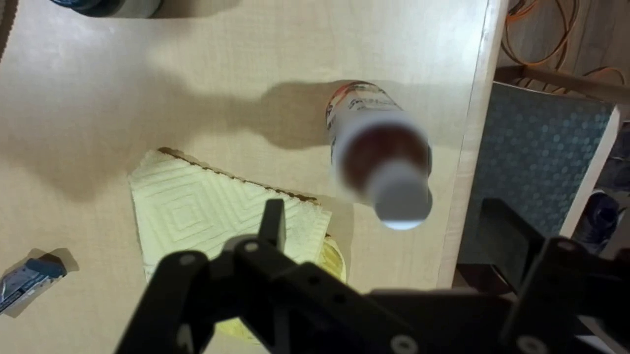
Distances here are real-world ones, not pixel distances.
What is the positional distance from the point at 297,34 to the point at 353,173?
0.600 ft

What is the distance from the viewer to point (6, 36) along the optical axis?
341mm

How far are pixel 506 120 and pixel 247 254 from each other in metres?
0.708

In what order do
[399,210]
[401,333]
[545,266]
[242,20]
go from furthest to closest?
[242,20] → [399,210] → [545,266] → [401,333]

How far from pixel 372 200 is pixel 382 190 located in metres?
0.012

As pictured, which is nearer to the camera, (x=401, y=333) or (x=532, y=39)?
(x=401, y=333)

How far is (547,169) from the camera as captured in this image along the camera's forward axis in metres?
0.731

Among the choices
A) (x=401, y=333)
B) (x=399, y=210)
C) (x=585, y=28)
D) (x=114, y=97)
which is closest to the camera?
(x=401, y=333)

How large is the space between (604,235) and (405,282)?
48.39 inches

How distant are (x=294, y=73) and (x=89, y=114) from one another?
0.707ft

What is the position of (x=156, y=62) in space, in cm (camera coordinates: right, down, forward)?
(-15.7, -11.3, 35.3)

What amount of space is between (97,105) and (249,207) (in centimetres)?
18.6

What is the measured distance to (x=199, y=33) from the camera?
1.125 ft

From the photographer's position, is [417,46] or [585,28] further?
[585,28]

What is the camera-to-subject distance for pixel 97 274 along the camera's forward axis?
0.452 metres

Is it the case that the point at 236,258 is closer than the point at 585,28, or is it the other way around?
the point at 236,258

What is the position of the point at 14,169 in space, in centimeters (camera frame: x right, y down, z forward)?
(-33.1, -0.9, 39.4)

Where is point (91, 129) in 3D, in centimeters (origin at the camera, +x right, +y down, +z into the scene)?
(-23.6, -5.1, 37.8)

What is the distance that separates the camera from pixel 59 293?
46.2 centimetres

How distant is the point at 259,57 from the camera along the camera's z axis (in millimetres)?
353

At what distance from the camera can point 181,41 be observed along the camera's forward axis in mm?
345

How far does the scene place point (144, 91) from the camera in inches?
14.32

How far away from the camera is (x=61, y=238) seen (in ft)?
1.411
